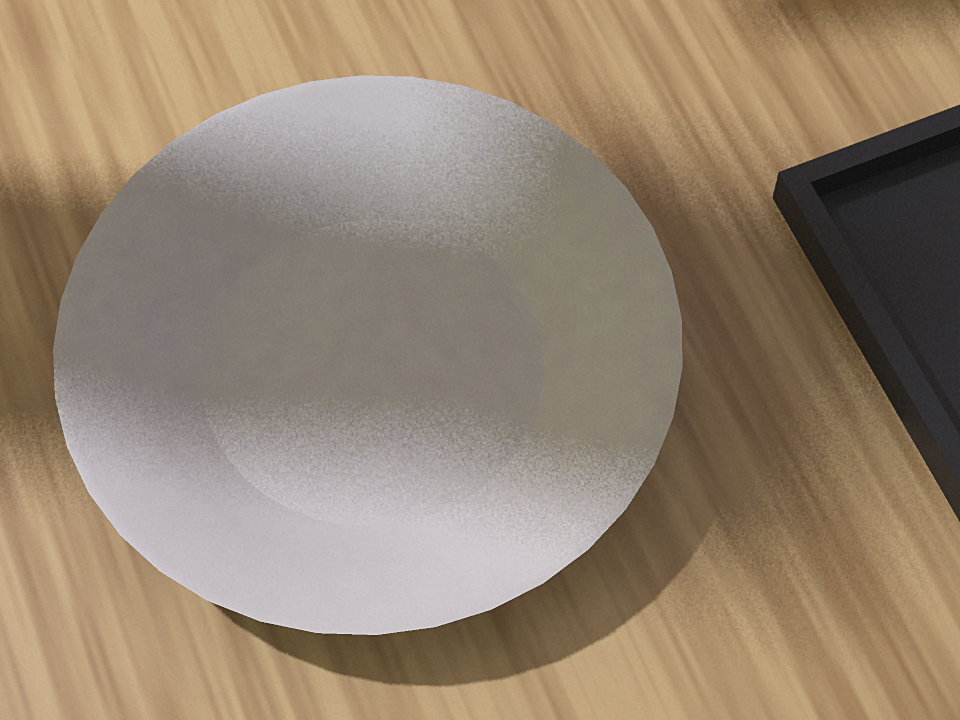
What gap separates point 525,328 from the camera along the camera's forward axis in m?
0.52

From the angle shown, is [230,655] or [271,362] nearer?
[230,655]

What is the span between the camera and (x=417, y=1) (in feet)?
1.87

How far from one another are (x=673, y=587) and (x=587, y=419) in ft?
0.16

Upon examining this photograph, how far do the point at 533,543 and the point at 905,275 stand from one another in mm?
135

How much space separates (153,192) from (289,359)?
0.195 ft

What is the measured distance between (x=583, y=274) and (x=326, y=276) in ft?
0.23

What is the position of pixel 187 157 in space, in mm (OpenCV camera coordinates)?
(-81, -56, 520)

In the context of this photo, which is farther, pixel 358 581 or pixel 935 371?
pixel 935 371

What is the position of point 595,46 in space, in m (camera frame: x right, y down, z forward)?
(0.034, -0.093, 0.562)

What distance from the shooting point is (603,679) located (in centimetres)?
47.4

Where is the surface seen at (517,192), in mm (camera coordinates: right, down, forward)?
(10, -47, 524)

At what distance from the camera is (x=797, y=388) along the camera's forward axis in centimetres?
51.0

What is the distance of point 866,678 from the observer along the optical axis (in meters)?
0.47

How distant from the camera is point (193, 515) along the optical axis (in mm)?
480

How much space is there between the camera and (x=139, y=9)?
0.57 m

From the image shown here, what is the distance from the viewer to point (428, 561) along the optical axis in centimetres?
47.6

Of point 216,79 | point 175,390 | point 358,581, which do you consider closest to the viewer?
point 358,581

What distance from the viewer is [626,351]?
0.50m

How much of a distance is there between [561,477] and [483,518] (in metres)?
0.02

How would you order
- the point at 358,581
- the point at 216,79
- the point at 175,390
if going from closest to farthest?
the point at 358,581, the point at 175,390, the point at 216,79

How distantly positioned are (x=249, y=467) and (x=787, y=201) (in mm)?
167
